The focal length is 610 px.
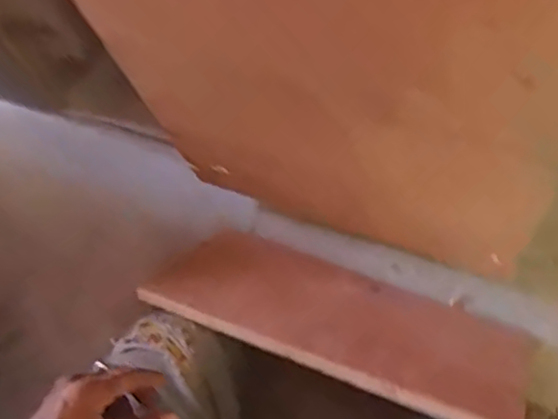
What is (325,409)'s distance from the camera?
692 mm

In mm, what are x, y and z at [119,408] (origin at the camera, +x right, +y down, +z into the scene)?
(-141, 185, 585)

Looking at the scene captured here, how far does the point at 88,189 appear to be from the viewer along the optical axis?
45.31 inches

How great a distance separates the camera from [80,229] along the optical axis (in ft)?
3.79

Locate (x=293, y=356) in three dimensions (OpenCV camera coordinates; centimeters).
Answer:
(1.9, 15.3, 62.7)

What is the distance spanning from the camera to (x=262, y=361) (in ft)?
2.26

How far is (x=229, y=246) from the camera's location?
2.644ft

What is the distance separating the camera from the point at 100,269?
1.16 meters

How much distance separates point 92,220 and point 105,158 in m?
0.11

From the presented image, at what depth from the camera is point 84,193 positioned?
3.776 ft

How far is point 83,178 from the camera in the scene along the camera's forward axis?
114.2cm

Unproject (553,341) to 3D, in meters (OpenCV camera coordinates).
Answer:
(0.346, 0.166, 0.709)

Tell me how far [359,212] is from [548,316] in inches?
10.92

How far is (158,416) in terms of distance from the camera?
520mm
